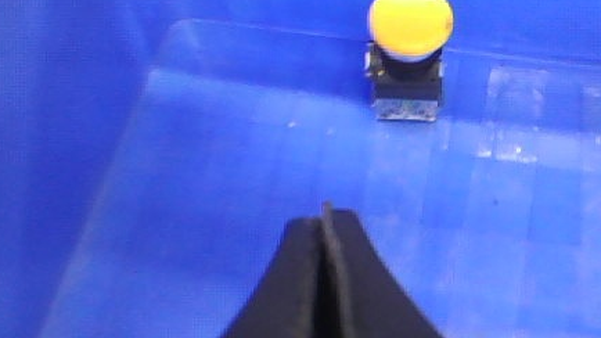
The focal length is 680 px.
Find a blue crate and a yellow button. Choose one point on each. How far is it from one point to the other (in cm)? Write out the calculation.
Blue crate: at (118, 36), depth ≈ 34.8 cm
Yellow button: at (411, 18), depth ≈ 29.7 cm
Gap in the image plane ≈ 14.4 cm
Depth gap = 34.8 - 29.7 = 5.1 cm
Distance = √(gap in the image plane² + depth gap²) = √(14.4² + 5.1²) = 15.3 cm
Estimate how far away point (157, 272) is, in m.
0.325
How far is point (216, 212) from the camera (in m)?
0.340
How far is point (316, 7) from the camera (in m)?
0.366
